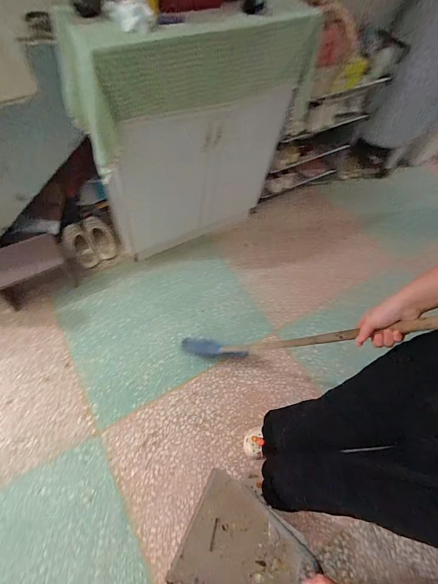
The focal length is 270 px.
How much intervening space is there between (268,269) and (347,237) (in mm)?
654

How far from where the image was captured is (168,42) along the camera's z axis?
0.866 m

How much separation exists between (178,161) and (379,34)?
1139mm

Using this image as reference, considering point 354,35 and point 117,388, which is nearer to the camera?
point 117,388

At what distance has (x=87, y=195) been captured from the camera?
1429mm

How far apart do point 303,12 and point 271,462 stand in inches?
64.04

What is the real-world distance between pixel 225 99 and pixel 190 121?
0.167 meters

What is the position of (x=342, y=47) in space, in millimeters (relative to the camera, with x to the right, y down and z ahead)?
(528, -1067, 1345)

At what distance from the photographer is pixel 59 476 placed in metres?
0.914

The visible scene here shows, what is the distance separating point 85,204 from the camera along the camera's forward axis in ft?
4.751

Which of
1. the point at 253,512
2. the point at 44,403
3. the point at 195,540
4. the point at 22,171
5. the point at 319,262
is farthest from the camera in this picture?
the point at 319,262

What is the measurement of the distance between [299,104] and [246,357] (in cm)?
121.0

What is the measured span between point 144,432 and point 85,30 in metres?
1.388

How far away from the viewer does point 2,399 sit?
3.297 feet

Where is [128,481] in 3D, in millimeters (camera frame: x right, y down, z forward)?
(-348, 729, 939)

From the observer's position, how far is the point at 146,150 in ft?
3.636

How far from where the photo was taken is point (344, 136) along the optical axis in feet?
6.026

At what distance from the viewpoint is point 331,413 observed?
717 millimetres

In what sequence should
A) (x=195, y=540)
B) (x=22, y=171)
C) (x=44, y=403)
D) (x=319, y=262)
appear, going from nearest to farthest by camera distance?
(x=195, y=540) < (x=44, y=403) < (x=22, y=171) < (x=319, y=262)

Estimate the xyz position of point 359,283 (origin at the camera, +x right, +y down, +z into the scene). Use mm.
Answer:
(775, -32, 1620)

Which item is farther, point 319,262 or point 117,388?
point 319,262

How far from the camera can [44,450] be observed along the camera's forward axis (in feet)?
3.092

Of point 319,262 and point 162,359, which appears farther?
point 319,262
